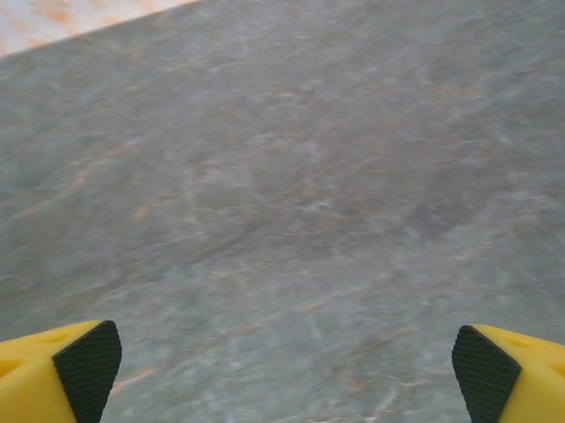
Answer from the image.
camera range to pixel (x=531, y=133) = 32.8 centimetres
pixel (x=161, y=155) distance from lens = 42.0 centimetres
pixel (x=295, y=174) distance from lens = 36.9 centimetres
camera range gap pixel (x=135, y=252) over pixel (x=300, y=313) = 6.3 centimetres
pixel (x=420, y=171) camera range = 33.9 centimetres
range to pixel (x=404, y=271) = 30.7 centimetres
